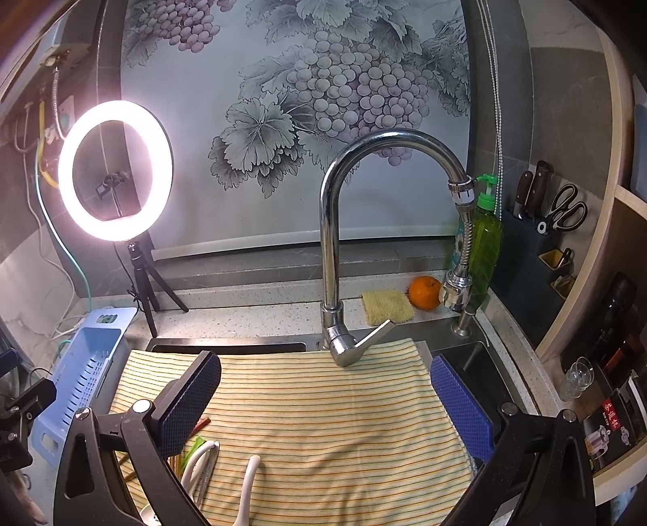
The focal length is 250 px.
Out of the bare cloth at pixel x=324, y=413 and the sponge at pixel x=386, y=306, which is closer in?
[A] the bare cloth [B] the sponge
-> [A] the bare cloth
From where this photo was taken, how far away is the green soap bottle at pixel x=487, y=247?
[A] 389 mm [B] 162 mm [C] 105 mm [D] 251 mm
-> [A] 389 mm
Along the viewing direction, how far away is the point at x=302, y=447?
[A] 260 mm [B] 179 mm
-> [A] 260 mm
What is the distance between the camera and the point at x=308, y=194?
[A] 478 mm [B] 933 mm
-> [A] 478 mm
distance camera the point at x=333, y=409
[A] 917 mm [B] 526 mm [C] 301 mm [D] 1600 mm
-> [C] 301 mm
farther from camera: the point at x=304, y=102 than the point at x=388, y=405?
[A] Yes [B] No
-> [A] Yes
Estimate the camera's range to the chrome faucet at pixel x=336, y=259.
[A] 617 mm [B] 325 mm [C] 1173 mm
-> [B] 325 mm
